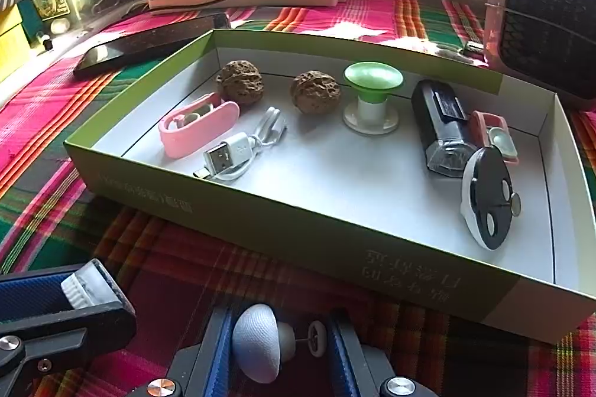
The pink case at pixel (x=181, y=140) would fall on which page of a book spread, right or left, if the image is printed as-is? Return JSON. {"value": "left"}
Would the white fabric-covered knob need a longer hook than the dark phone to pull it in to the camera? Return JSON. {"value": "no"}
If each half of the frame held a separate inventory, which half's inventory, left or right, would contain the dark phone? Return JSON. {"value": "left"}
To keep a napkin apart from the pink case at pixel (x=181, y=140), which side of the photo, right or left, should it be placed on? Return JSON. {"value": "right"}
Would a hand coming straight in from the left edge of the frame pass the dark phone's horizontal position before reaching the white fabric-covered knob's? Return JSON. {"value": "yes"}
